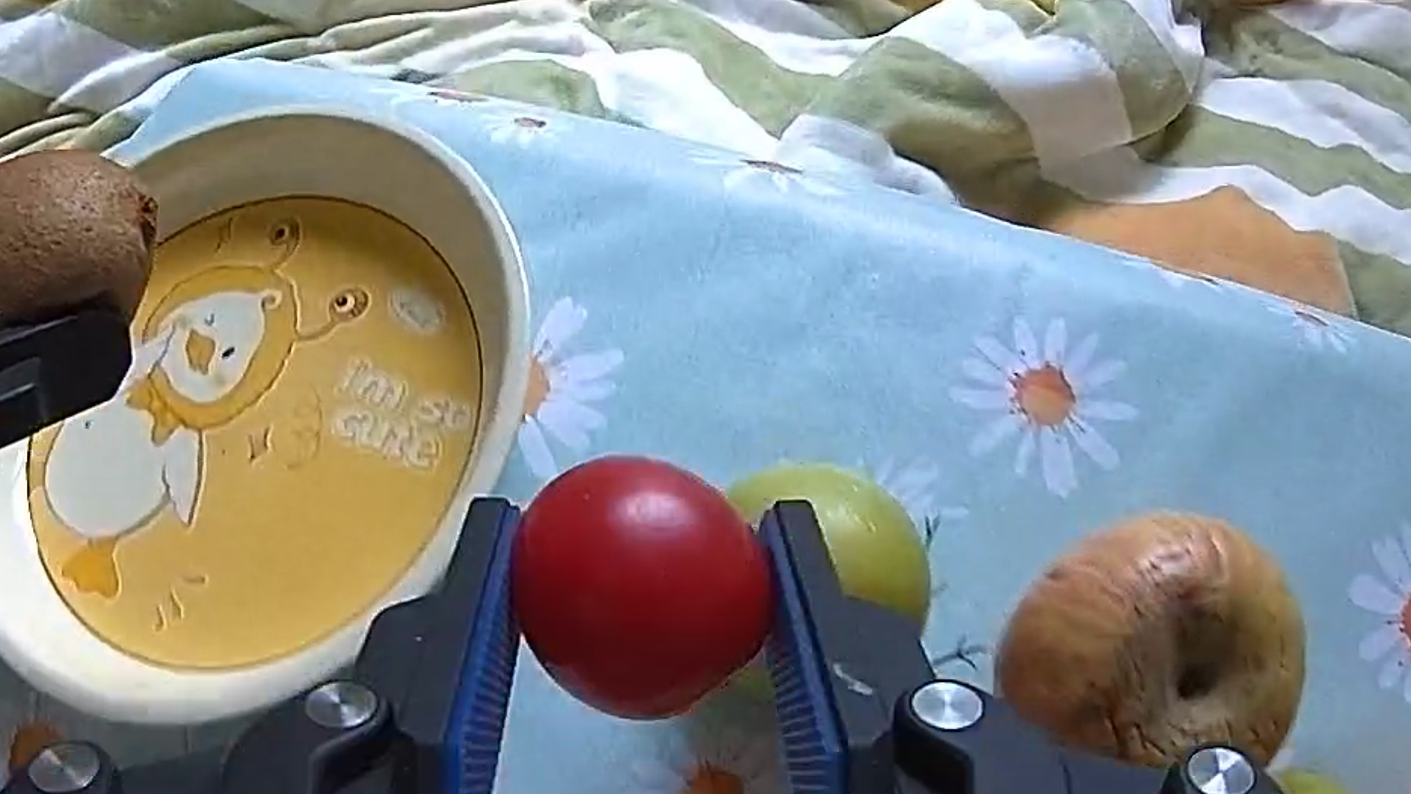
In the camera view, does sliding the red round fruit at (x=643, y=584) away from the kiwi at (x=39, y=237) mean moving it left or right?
right

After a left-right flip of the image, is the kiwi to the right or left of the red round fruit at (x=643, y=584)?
right

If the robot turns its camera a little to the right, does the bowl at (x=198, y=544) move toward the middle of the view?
no

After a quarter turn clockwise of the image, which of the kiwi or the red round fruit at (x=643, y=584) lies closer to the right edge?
the kiwi

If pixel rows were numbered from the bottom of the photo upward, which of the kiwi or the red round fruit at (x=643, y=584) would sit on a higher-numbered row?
the kiwi

